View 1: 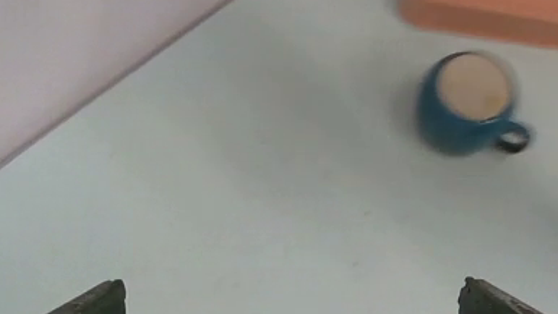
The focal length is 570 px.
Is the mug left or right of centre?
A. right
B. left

A

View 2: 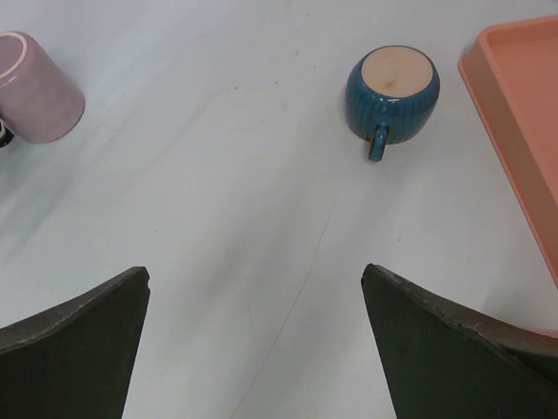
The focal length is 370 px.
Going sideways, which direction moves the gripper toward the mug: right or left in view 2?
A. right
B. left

A

